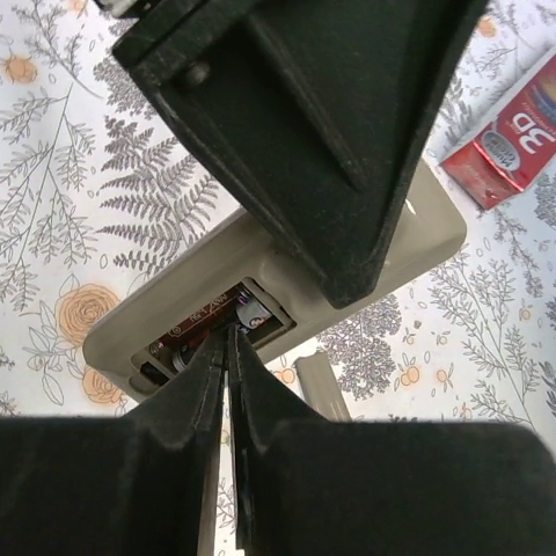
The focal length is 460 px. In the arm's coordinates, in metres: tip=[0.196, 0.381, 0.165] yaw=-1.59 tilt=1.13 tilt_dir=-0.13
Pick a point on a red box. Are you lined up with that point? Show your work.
Red box: at (497, 161)
Spot straight below the gripper: (174, 367)
Offset right in the picture ≈ 0.231 m
Offset up in the picture ≈ 0.153 m
Picture right, in the arm's axes = (cos(yaw), sin(yaw)) = (cos(-1.59), sin(-1.59)) = (-0.019, -1.000)
Picture up, in the arm's axes = (-sin(yaw), cos(yaw)) = (1.000, -0.019)
Move = offset right × picture right + offset up × picture up = 0.231 × (-0.019, -1.000) + 0.153 × (1.000, -0.019) = (0.149, -0.234) m
Goal = tip + move = (0.196, 0.381) + (0.149, -0.234) = (0.345, 0.147) m
Length of the move = √(0.149² + (-0.234)²) = 0.277 m
Lined up (within 0.02 m)? 0.277 ≥ 0.02, so no
